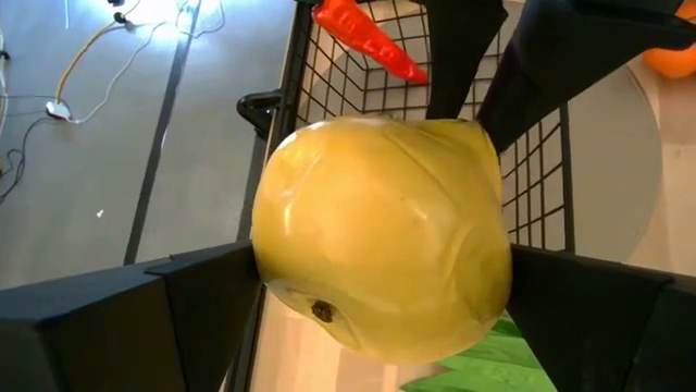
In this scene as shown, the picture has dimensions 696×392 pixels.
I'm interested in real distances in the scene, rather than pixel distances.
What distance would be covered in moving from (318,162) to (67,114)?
2590 mm

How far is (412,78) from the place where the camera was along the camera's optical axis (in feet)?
1.303

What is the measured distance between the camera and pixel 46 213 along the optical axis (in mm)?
1873

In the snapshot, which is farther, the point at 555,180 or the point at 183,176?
the point at 183,176

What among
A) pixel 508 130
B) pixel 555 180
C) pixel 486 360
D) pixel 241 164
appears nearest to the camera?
pixel 508 130

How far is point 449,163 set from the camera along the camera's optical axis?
0.088 m

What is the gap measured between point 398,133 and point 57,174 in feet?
8.096

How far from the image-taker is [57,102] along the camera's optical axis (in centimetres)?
209.8

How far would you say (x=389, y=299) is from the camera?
3.34 inches

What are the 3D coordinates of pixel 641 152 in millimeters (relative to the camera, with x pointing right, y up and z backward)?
(269, 43, -323)

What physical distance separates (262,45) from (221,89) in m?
0.291

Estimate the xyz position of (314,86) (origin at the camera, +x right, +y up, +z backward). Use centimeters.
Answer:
(-4.8, 14.9, -46.5)

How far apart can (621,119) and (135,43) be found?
2404mm

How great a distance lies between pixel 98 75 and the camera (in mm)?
2047

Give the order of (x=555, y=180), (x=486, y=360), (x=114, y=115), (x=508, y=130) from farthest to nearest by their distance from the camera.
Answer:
(x=114, y=115)
(x=555, y=180)
(x=486, y=360)
(x=508, y=130)

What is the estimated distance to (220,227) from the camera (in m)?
1.456

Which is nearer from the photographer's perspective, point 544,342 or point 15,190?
point 544,342

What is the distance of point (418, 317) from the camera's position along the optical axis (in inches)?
3.38

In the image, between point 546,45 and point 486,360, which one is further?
point 486,360

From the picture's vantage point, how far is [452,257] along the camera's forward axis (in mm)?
83

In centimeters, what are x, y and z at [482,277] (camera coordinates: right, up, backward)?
(3.3, -2.0, -8.9)

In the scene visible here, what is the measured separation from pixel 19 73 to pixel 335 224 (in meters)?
3.268

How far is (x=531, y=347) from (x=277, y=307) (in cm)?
35.1
